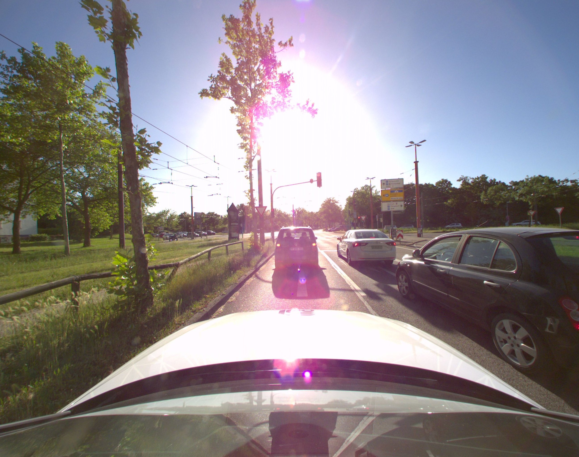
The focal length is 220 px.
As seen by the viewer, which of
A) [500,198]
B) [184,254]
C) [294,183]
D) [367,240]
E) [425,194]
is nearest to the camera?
[367,240]

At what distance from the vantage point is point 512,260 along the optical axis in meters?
2.49

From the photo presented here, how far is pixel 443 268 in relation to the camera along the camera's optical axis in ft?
11.3

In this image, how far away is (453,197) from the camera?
2463 inches

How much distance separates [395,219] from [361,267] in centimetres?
7052

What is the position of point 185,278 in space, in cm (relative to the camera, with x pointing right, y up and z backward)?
(-245, -115, -493)

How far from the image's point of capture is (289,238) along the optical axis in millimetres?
9819

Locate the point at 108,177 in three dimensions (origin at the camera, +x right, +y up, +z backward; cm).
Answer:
(-1822, 482, -2134)

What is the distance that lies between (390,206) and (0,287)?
24395 mm

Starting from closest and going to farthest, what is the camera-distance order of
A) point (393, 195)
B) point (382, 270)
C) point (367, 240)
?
1. point (382, 270)
2. point (367, 240)
3. point (393, 195)

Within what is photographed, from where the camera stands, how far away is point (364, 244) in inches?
323

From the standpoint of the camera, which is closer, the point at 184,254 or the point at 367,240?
the point at 367,240

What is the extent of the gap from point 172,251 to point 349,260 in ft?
44.4

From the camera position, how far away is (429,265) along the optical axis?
3845 millimetres

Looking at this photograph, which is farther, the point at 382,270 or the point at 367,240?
the point at 367,240

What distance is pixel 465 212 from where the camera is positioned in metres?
62.9

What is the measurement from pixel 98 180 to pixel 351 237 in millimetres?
28675

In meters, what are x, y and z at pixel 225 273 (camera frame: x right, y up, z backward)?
(-2.07, -1.39, -6.57)

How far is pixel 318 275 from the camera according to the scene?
7129mm

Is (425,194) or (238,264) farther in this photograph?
(425,194)

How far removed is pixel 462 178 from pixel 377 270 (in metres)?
73.9

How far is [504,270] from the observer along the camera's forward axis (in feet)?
8.47

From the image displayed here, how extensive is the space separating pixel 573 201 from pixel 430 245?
78880 mm
